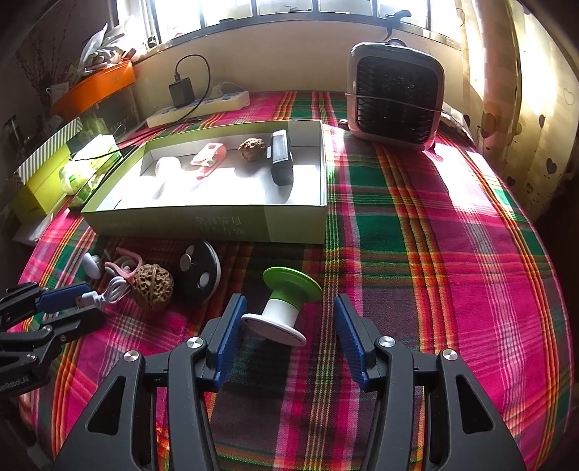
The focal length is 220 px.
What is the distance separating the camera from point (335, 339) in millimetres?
114

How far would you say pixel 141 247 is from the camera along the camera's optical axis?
0.546 feet

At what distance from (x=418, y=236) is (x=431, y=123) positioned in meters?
0.150

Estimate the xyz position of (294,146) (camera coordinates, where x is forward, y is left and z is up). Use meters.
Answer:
(0.242, -0.008, 0.113)

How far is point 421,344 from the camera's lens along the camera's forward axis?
0.339 feet

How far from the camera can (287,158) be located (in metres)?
0.179

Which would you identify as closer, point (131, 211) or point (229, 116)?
point (131, 211)

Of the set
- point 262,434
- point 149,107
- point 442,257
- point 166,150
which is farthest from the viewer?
point 149,107

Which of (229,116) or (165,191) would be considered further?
(229,116)

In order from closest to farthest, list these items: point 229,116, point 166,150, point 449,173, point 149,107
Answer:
1. point 449,173
2. point 166,150
3. point 229,116
4. point 149,107

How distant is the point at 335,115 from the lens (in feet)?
1.069

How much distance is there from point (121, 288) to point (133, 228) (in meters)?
0.061

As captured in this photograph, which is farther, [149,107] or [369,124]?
[149,107]

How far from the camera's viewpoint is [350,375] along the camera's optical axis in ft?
0.327

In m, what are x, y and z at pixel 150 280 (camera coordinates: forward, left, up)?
(0.119, 0.086, -0.023)

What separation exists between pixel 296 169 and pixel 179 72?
528 millimetres

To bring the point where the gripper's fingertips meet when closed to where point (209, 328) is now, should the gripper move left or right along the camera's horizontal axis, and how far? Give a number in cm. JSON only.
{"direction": "left", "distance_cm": 3.5}

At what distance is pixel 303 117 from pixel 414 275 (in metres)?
0.298

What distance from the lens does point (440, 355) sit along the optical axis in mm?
63

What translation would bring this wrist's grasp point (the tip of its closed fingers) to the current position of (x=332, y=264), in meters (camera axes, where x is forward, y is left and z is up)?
(0.015, -0.028, 0.022)

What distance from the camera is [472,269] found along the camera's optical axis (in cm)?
12.8

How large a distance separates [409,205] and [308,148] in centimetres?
13.0

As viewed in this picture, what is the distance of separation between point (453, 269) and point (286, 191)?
6.04 inches

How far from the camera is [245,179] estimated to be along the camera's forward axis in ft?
0.690

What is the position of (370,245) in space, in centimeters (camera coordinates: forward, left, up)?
(15.1, -5.9, -0.1)

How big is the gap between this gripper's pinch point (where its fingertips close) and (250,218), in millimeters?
58

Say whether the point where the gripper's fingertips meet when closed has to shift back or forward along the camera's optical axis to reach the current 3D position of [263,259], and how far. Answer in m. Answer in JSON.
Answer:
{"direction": "forward", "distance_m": 0.022}
